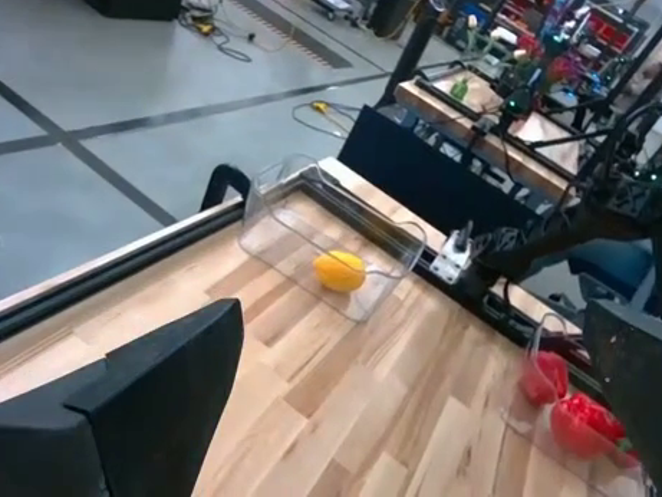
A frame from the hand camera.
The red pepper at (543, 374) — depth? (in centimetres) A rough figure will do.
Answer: ~69cm
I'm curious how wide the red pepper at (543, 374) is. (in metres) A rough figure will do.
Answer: ~0.07m
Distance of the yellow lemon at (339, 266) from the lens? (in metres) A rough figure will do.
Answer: ~0.69m
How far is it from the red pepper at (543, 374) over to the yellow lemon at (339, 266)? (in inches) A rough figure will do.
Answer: ~14in
